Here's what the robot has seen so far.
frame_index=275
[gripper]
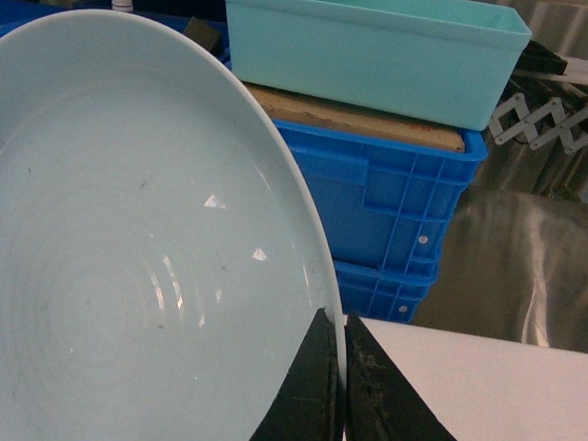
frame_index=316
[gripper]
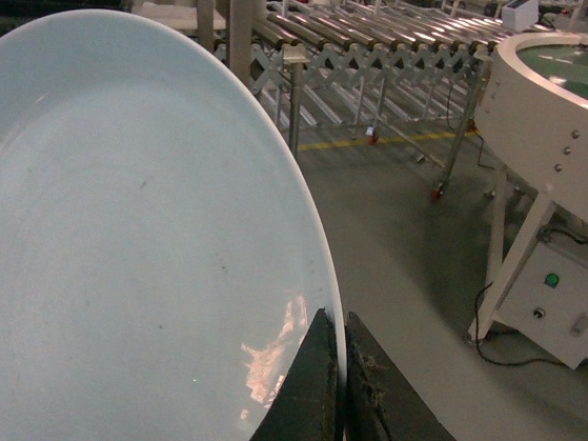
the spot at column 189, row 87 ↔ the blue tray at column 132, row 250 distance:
53 millimetres
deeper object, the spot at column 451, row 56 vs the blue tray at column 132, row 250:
the spot at column 451, row 56
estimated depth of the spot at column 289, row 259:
104 millimetres
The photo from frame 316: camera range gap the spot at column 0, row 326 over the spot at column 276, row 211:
42 millimetres
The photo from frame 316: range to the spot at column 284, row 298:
105 millimetres
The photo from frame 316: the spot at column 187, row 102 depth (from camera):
121 millimetres
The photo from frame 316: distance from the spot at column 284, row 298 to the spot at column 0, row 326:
111 millimetres
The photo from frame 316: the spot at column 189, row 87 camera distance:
118 millimetres
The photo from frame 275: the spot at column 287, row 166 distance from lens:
93 millimetres
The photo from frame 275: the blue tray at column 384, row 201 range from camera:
442 millimetres
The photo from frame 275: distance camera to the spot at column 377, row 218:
456 millimetres
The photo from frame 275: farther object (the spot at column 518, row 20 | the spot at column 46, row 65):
the spot at column 518, row 20
